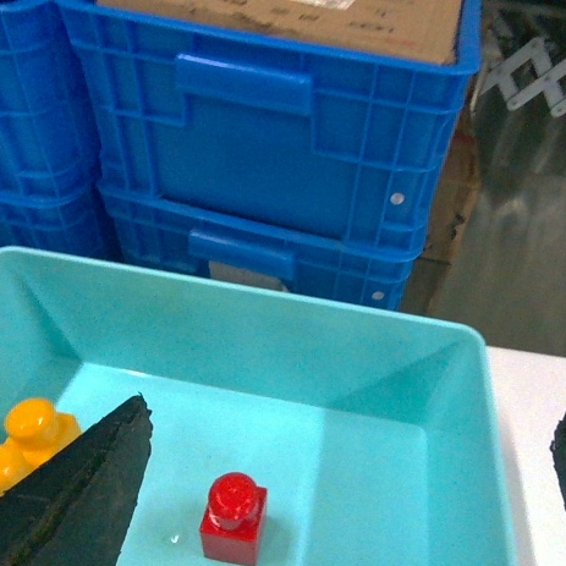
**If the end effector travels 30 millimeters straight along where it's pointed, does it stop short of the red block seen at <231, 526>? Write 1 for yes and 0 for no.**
1

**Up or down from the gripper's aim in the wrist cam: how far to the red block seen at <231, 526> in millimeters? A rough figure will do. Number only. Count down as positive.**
154

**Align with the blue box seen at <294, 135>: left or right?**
left

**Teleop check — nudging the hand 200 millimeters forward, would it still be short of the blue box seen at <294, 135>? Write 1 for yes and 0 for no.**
1

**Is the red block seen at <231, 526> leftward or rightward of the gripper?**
left

